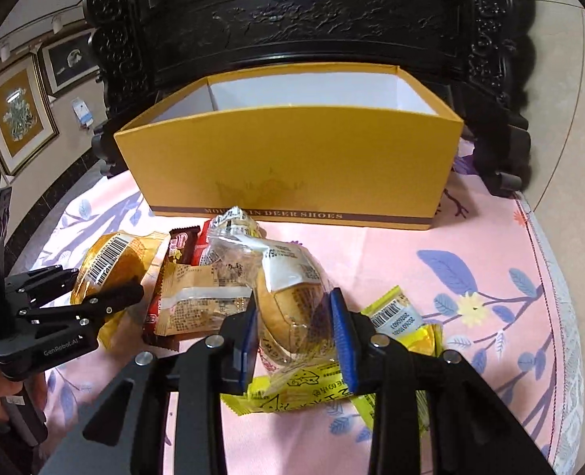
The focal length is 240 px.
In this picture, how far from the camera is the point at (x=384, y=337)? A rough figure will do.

8 cm

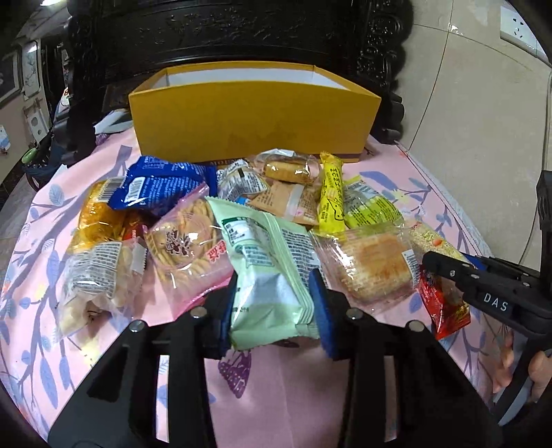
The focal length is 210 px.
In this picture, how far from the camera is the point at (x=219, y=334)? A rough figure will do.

7 cm

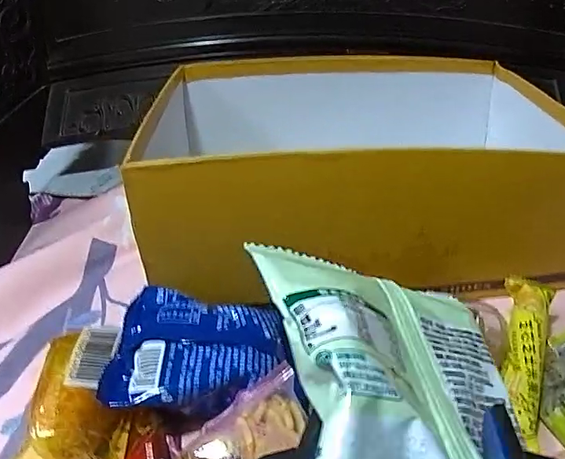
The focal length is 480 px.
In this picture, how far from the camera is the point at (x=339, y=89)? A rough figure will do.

46 cm

